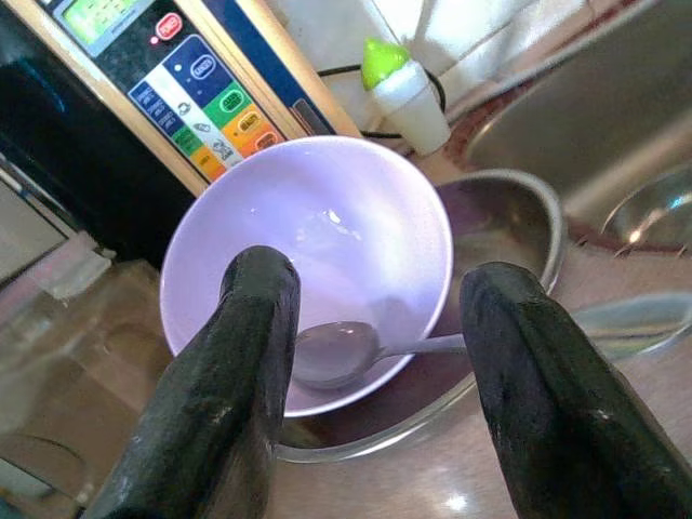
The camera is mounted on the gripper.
Give the depth of point [229, 31] relative to the camera.
1. 0.301 m 2. 0.072 m 3. 0.147 m 4. 0.035 m
Answer: 1. 0.301 m
Is point [88, 39] more than 0.5 m from where the picture was taken?
1. No 2. Yes
Answer: 1. No
What's the camera depth reading for point [444, 284]?
1. 0.186 m 2. 0.102 m
Answer: 1. 0.186 m
What is the distance between the camera and point [315, 248]?
1. 0.069 m 2. 0.260 m 3. 0.505 m 4. 0.134 m
Answer: 2. 0.260 m
What is the distance between the camera and point [114, 427]?
1. 0.551 m 2. 1.195 m 3. 0.254 m
Answer: 3. 0.254 m
Is point [238, 69] less than 0.5 m away from where the picture was taken?
1. Yes 2. No
Answer: 1. Yes
